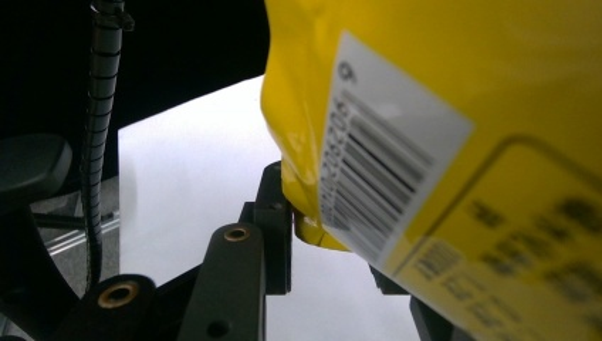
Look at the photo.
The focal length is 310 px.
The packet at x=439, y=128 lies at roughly 4.1 cm from the camera.
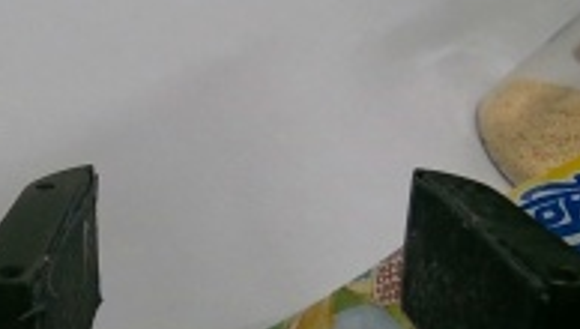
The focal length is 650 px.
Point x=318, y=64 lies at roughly 32.9 cm from the camera.
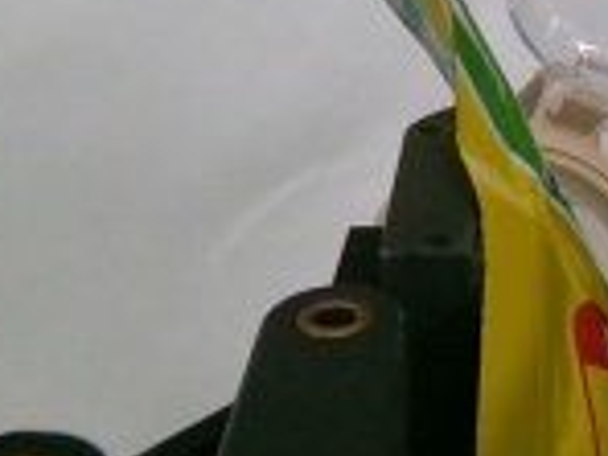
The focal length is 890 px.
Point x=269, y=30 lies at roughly 32.8 cm from the camera.
